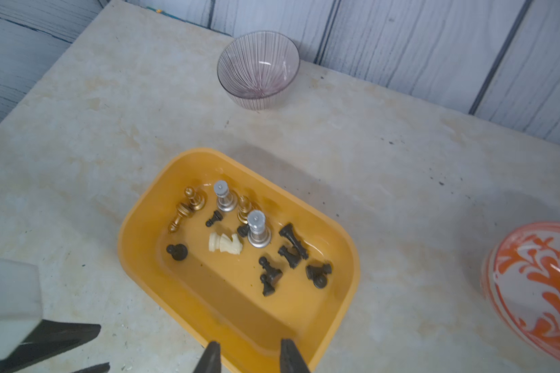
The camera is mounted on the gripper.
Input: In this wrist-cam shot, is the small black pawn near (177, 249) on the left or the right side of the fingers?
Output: I'm going with left.
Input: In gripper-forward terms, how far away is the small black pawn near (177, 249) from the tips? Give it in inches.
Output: 7 inches in the pointing direction.
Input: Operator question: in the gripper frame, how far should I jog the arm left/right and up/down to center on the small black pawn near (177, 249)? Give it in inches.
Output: Move the gripper 4 inches left and 3 inches down.
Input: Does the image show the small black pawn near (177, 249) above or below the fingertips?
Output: In the image, the small black pawn near (177, 249) is above the fingertips.
